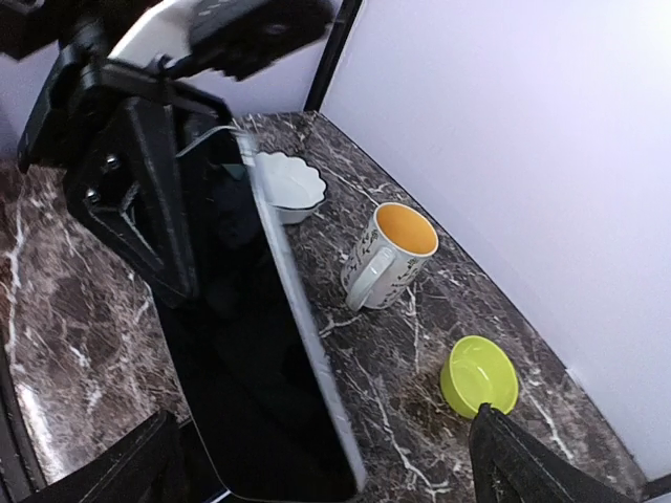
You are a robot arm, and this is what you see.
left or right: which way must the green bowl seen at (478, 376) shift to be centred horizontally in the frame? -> left
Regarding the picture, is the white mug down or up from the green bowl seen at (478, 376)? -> up
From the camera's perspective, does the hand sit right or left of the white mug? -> left
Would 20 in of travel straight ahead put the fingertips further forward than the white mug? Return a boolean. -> true
